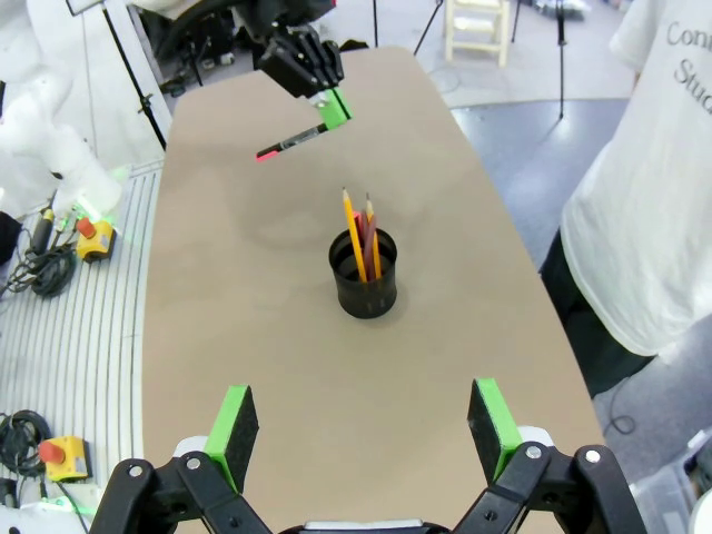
the holder @ 361,287 depth from viewpoint: 18.7in
the spot at pixel 13,181 depth estimate: 44.7in
depth at the spot at pixel 640,254: 19.9in
3D dist the holder @ 361,287 to the spot at pixel 13,181: 60.8in
